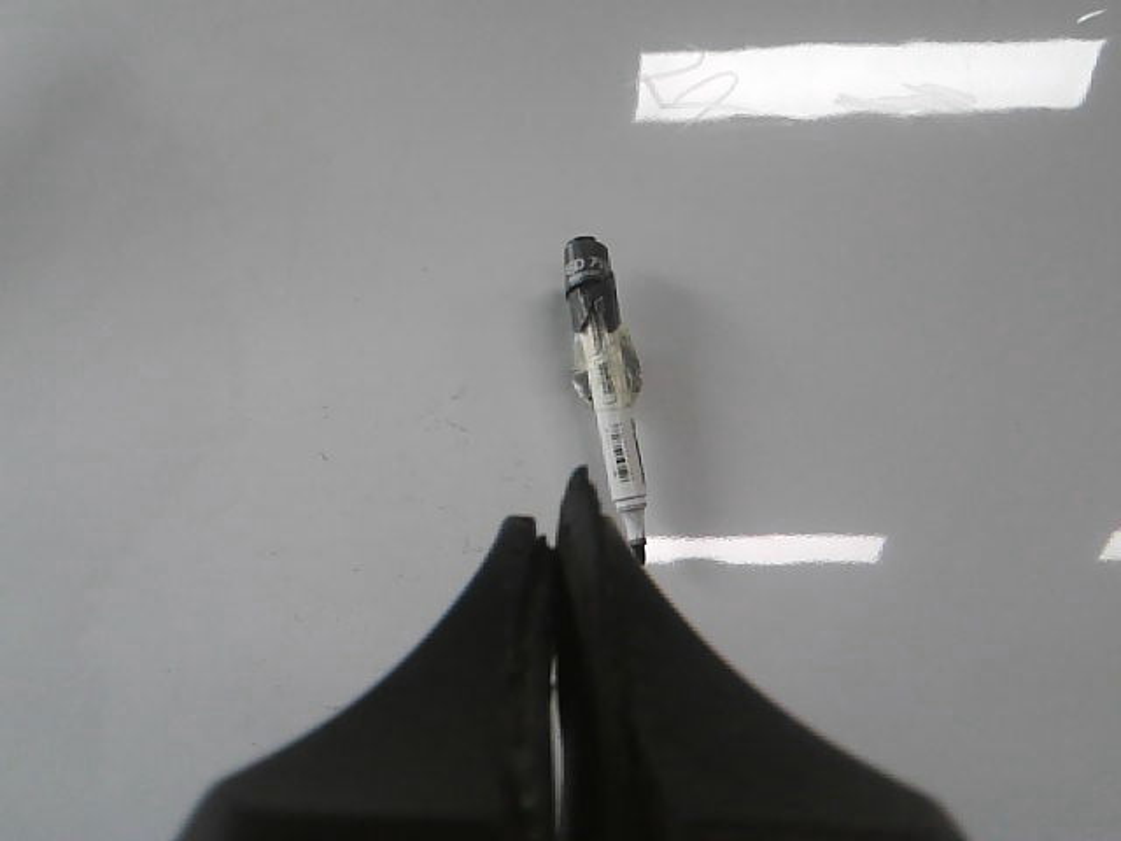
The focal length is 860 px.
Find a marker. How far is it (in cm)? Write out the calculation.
Location: (605, 360)
Opposite edges: (595, 241), (618, 517)
Apparent size = sqrt((618 - 595)**2 + (517 - 241)**2) = 277 px
Physical size ~ 11.4 cm
Distance from the camera = focal length * physical size / apparent size = 860 * 11.4 / 277 = 35.4 cm
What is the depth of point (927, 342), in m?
0.39
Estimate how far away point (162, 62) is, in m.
0.41
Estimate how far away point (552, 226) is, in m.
0.39
